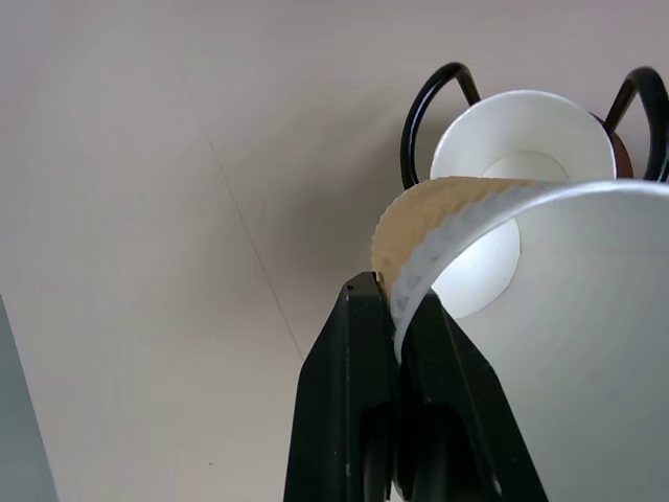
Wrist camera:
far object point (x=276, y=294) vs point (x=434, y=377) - Point (x=276, y=294).
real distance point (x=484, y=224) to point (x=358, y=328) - 26 mm.
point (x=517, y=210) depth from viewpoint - 61 mm.
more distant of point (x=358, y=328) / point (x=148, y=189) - Point (x=148, y=189).
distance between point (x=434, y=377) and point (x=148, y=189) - 425 mm.
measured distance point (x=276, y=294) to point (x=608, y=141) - 269 mm.
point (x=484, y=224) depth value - 63 mm.
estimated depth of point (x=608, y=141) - 160 mm.
